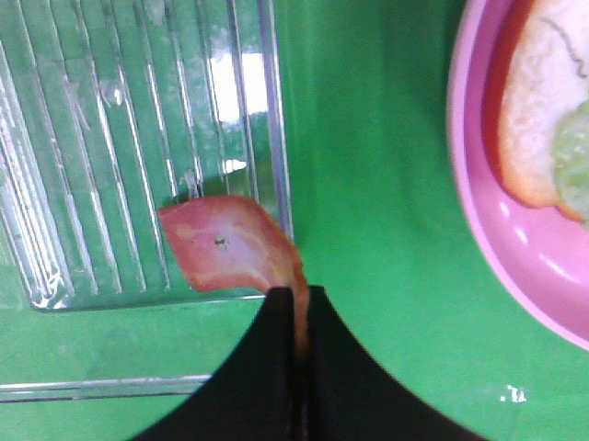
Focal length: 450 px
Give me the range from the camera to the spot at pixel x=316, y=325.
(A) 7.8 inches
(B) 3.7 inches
B
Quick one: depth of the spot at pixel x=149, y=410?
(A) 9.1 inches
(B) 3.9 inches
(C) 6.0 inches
A
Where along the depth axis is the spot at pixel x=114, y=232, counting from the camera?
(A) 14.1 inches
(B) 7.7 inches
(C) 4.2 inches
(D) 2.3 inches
B
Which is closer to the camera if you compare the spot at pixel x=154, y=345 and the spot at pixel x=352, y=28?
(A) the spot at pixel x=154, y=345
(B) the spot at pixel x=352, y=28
B
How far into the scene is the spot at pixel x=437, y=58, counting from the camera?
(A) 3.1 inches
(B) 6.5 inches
B
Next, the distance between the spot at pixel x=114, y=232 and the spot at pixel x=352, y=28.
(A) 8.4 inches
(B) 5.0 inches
B
